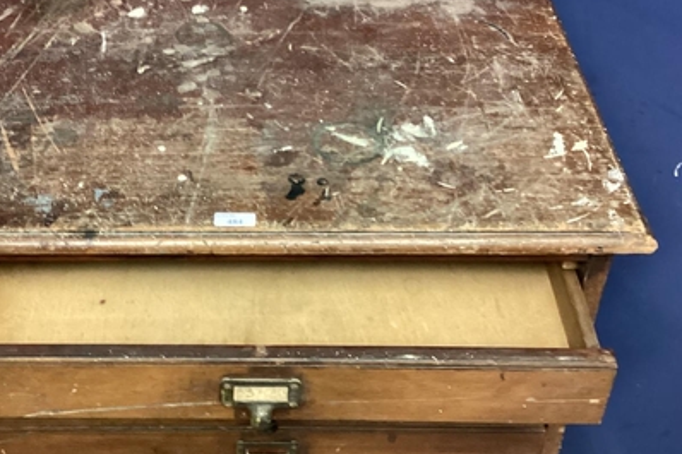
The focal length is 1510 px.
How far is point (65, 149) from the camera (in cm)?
149.6
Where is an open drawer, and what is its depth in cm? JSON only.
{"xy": [264, 345], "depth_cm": 139.7}
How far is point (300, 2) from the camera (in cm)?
169.4
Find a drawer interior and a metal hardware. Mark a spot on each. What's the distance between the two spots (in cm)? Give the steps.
Drawer interior: at (278, 304), depth ≈ 150.8 cm
Metal hardware: at (261, 398), depth ≈ 139.0 cm
Gap in the image plane ≈ 8.2 cm
Depth gap = 150.8 - 139.0 = 11.8 cm
Distance = sqrt(gap in the image plane^2 + depth gap^2) = sqrt(8.2^2 + 11.8^2) = 14.4 cm
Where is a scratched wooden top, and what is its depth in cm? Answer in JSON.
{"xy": [259, 113], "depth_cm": 153.4}
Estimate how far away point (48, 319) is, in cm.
149.1
